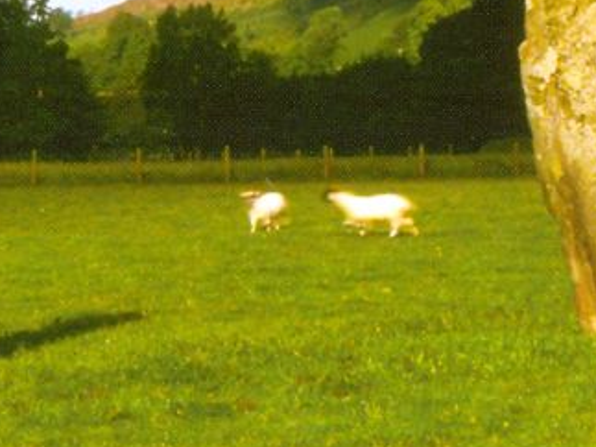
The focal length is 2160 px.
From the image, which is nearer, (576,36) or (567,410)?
(567,410)

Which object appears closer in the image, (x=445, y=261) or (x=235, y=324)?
(x=235, y=324)

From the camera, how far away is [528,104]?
17779mm

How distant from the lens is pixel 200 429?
14.5 metres

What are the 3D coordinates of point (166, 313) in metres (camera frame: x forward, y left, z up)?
(23.25, 1.40, -0.96)

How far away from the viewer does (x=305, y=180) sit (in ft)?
229

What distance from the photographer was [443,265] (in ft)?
95.7

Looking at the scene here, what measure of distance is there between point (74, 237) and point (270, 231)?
136 inches

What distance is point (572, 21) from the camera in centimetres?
1750

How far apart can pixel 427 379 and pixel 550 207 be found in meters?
2.65

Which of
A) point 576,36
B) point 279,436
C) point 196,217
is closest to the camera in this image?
point 279,436

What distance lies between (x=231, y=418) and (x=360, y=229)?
2310 cm

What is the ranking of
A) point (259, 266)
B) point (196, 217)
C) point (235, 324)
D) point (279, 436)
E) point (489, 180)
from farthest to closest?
point (489, 180) → point (196, 217) → point (259, 266) → point (235, 324) → point (279, 436)

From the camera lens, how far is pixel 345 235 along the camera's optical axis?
36602mm

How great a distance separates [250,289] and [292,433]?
39.6 ft

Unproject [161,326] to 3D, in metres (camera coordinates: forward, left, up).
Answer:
(21.30, 1.34, -1.00)

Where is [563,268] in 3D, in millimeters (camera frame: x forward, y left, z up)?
(27923, -3440, -586)

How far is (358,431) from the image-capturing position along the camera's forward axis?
46.0ft

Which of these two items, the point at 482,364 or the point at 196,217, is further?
the point at 196,217

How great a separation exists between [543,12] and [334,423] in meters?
4.84

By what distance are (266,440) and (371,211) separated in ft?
76.1

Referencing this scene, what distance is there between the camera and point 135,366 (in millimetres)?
16934

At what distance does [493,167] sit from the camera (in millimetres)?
73818
